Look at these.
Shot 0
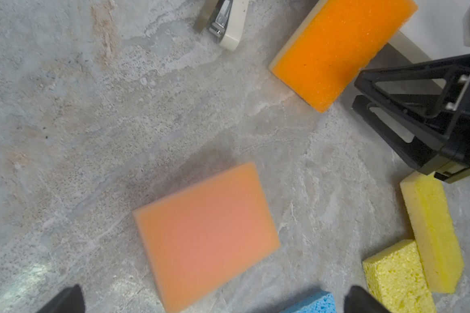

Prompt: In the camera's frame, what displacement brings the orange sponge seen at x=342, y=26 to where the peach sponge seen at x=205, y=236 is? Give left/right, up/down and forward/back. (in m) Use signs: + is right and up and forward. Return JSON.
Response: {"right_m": -0.121, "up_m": -0.161, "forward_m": -0.044}

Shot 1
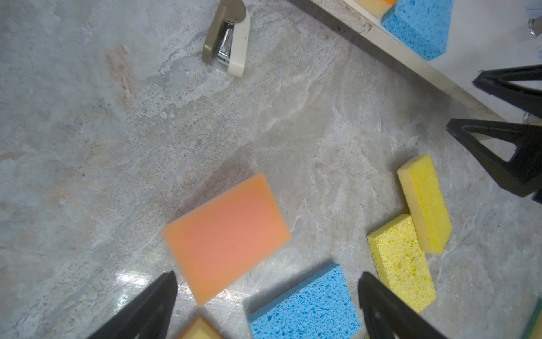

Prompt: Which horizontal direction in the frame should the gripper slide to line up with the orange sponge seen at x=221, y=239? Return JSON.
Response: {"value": "left"}

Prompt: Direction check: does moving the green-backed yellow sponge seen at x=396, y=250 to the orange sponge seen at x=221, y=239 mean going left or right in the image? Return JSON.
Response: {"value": "left"}

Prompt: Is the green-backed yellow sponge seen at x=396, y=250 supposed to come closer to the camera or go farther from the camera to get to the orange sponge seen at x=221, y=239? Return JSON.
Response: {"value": "closer"}

